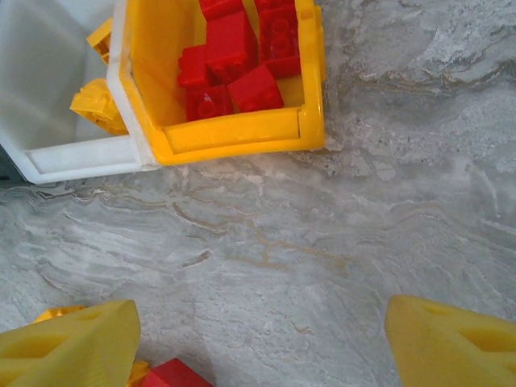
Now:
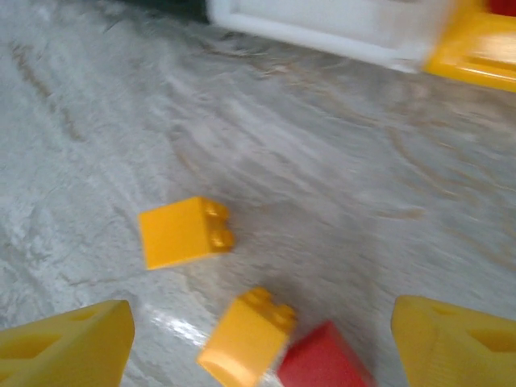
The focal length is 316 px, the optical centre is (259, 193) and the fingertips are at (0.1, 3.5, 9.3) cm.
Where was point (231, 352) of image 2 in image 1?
out of view
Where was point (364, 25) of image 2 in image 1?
[114, 155]
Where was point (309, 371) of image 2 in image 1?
out of view
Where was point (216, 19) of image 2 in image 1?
[34, 181]
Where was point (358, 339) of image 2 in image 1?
[198, 363]
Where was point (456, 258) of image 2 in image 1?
[239, 274]
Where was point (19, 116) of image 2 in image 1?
out of view
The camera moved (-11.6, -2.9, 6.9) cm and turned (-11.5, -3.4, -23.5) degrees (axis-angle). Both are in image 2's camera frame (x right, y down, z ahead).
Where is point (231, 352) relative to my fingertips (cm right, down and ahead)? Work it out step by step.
Match in image 1: out of view, so can't triangulate
Depth by eye: about 15.0 cm
Right of the camera = (x - centre x) * depth / focal length = (231 - 259) * 15.0 / 316 = -1.3 cm
Down from the camera = (y - centre y) * depth / focal length = (352 - 193) * 15.0 / 316 = 7.5 cm
Offset = (right, down, depth) - fingertips = (-1.3, 7.5, 15.0) - (0.1, 3.5, 9.3) = (-1.4, 4.0, 5.7) cm
If I closed now, would that point be between the fingertips? no
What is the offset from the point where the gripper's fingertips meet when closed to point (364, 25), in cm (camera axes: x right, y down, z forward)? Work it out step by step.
Match in image 1: (114, 155)
Lens distortion: small
With the camera's turn undone = (114, 155) rotated by (11.5, 3.4, 23.5) degrees = (168, 37)
Parallax in x = 168 - 364 = -196 px
Pixels from centre = 168 - 259 = -91 px
Depth = (focal length * move right - pixels from centre * move ahead) / parallax = (316 * (-11.6) - (-91) * 6.9) / (-196) = (-3665.6 - (-627.9)) / (-196) = -3037.7 / (-196) = 15.5 cm
Right of the camera: about 5.2 cm
Down from the camera: about -8.4 cm
Offset = (right, down, depth) - fingertips = (5.2, -8.4, 15.5) - (0.1, 3.5, 9.3) = (5.1, -11.9, 6.2) cm
If I closed now, would that point be between the fingertips? no
